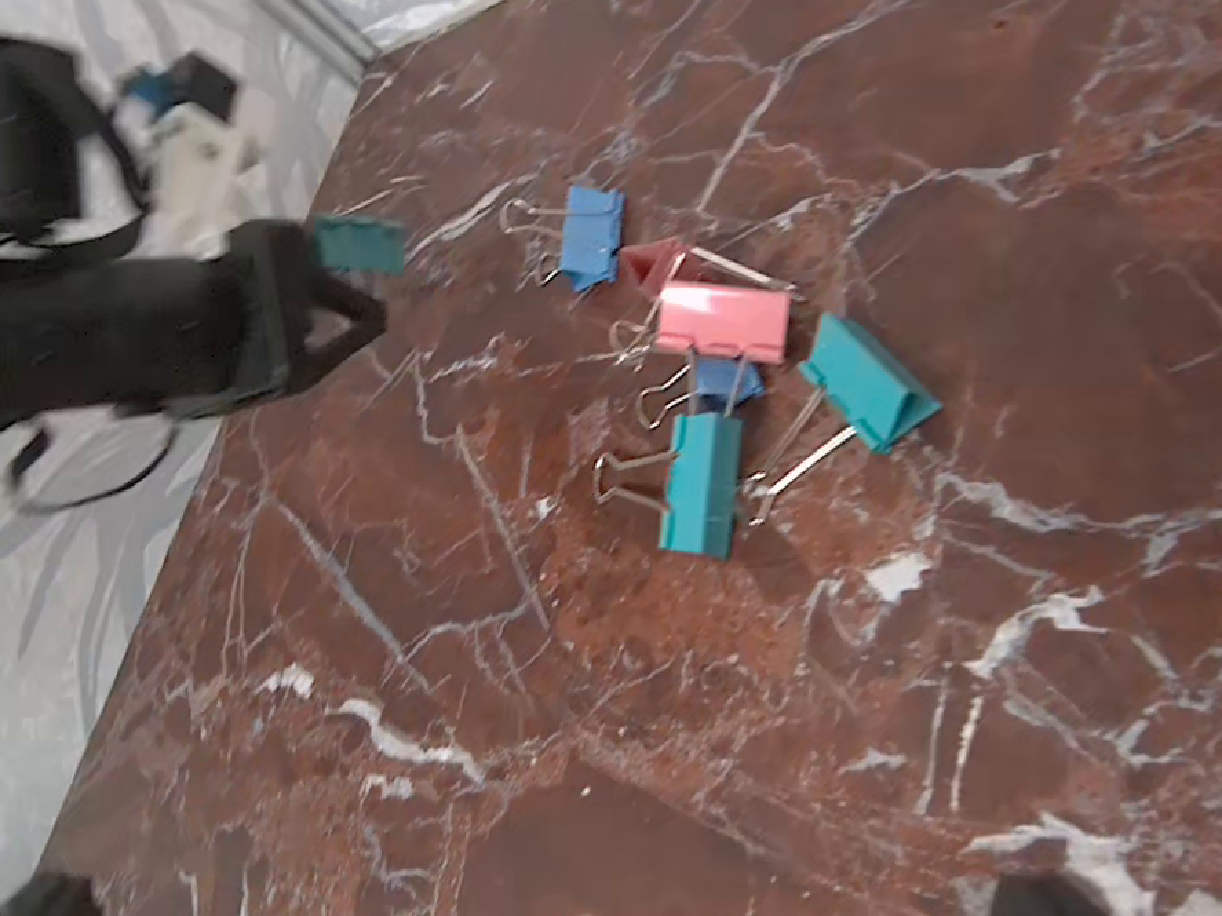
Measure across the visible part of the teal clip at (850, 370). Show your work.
True size: about 4.9 cm
Edge pixels: (816, 336), (909, 430)
Apparent size = sqrt((909 - 816)^2 + (430 - 336)^2) = 132 px
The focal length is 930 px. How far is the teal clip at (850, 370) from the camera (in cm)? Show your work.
Distance = focal length * true size / apparent size = 930 * 4.9 / 132 = 34.5 cm
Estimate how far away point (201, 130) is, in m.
0.414
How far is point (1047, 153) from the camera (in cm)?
34.2
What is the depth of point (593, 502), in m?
0.422
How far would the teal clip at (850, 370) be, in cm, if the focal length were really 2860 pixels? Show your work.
Distance = focal length * true size / apparent size = 2860 * 4.9 / 132 = 106.2 cm
